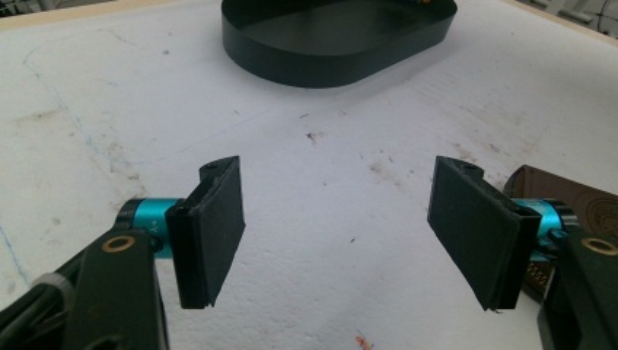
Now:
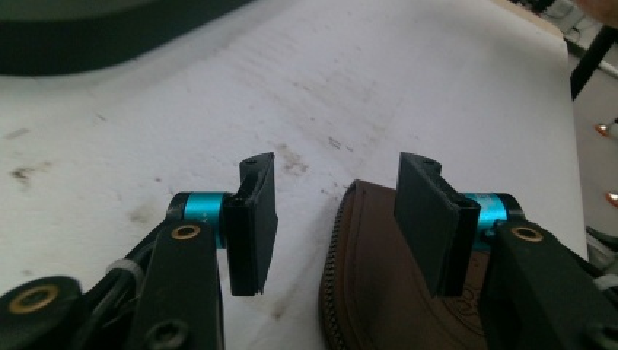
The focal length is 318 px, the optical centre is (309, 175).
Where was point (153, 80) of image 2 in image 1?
[368, 95]
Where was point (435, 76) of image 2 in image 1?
[578, 113]
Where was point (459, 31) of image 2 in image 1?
[603, 79]
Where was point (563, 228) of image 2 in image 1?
out of view
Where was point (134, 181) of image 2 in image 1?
[368, 149]
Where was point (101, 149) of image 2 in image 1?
[346, 130]
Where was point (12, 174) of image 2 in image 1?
[307, 135]
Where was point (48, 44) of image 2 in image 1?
[322, 68]
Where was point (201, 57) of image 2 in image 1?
[394, 84]
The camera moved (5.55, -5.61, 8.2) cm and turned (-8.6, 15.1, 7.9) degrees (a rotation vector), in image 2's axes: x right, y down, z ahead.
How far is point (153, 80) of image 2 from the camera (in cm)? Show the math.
Match in image 1: (368, 95)
Lens distortion: small
With the camera's turn undone = (368, 95) rotated by (8.6, -15.1, -7.9) degrees = (269, 41)
Shift in x = 269 − 153 = 116 px
Pixels from centre = 269 − 309 = -40 px
Depth = (focal length × move right − pixels from centre × move ahead) ÷ shift = (318 × 5.55 − (-40) × 8.2) ÷ 116 = (1764.9 − (-328)) ÷ 116 = 2092.9 ÷ 116 = 18.0 cm
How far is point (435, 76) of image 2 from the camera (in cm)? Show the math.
Match in image 1: (578, 113)
Lens distortion: small
With the camera's turn undone = (578, 113) rotated by (8.6, -15.1, -7.9) degrees = (454, 48)
Shift in y = 48 − 76 = -28 px
Pixels from centre = 48 − 175 = -127 px
Depth = (focal length × move down − pixels from centre × move ahead) ÷ shift = (318 × (-5.61) − (-127) × 8.2) ÷ (-28) = (-1783.98 − (-1041.4)) ÷ (-28) = -742.58 ÷ (-28) = 26.5 cm
